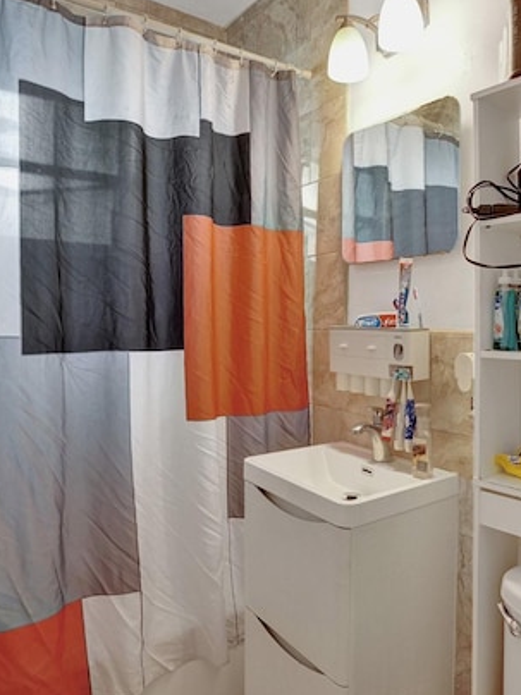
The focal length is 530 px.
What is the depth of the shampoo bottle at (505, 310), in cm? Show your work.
Endpoints: (505, 270), (505, 350)
Real size ~ 17.1 cm
Size in pixels = 350 - 270 = 80 px
Distance from the camera = focal length * real size / size in pixels = 530 * 17.1 / 80 = 113.3 cm
